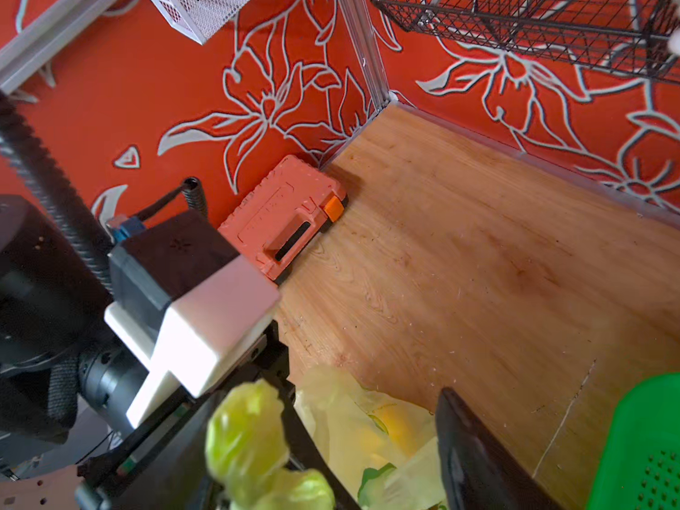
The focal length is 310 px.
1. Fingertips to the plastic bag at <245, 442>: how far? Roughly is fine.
3 cm
